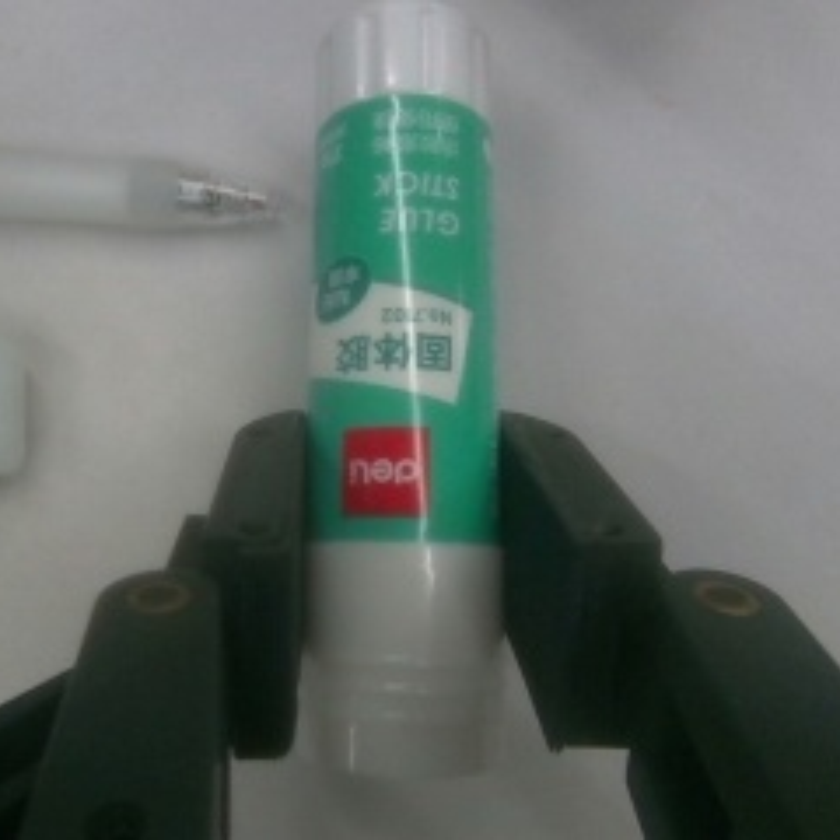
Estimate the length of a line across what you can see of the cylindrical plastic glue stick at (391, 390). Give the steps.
Real size ≈ 1.9 cm
Opposite edges: (313, 390), (491, 390)
Size in pixels = 491 − 313 = 178 px
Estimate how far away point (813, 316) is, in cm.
12.6
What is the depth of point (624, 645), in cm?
6.7
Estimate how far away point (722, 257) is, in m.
0.128
